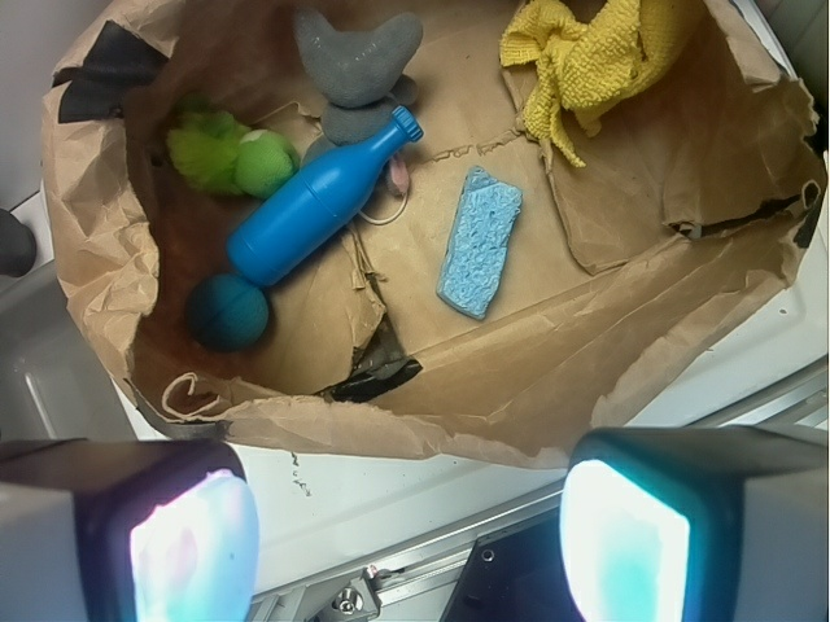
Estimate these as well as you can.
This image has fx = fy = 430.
[request] How much jaw opening does the small teal ball require? (in cm)
[reply] 4
